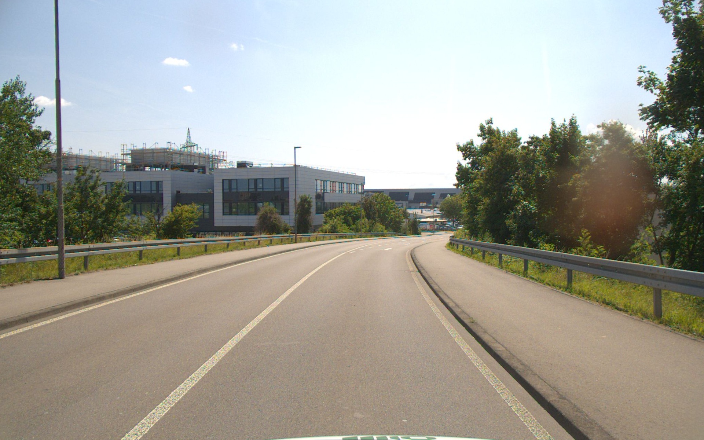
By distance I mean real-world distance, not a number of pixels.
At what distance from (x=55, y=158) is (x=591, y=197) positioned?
17.6m

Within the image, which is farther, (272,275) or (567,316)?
(272,275)

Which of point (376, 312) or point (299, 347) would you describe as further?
point (376, 312)

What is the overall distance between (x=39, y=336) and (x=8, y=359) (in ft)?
4.12

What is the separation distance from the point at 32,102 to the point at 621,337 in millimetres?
16698

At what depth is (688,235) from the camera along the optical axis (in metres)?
21.0

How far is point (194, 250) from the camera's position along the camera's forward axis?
27496mm

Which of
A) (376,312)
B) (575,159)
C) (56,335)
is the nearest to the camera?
(56,335)

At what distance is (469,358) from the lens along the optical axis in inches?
269

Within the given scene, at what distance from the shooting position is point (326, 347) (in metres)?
7.26

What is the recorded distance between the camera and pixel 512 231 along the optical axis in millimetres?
31568

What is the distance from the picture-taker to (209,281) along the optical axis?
15491 millimetres

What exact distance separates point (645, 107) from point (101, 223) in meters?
20.8

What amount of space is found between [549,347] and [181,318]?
556 cm

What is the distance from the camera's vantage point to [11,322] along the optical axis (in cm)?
836

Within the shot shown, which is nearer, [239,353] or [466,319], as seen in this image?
[239,353]

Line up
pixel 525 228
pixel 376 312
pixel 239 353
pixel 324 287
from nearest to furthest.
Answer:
pixel 239 353 → pixel 376 312 → pixel 324 287 → pixel 525 228

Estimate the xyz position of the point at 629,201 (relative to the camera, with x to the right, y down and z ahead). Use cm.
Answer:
(923, -48, 2010)

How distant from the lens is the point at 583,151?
24.2 m

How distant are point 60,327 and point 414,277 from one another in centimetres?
1087

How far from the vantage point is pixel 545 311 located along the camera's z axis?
31.7ft

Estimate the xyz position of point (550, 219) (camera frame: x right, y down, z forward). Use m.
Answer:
(7.80, 0.13, 24.01)

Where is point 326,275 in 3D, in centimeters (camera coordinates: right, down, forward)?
(-95, 169, 1765)
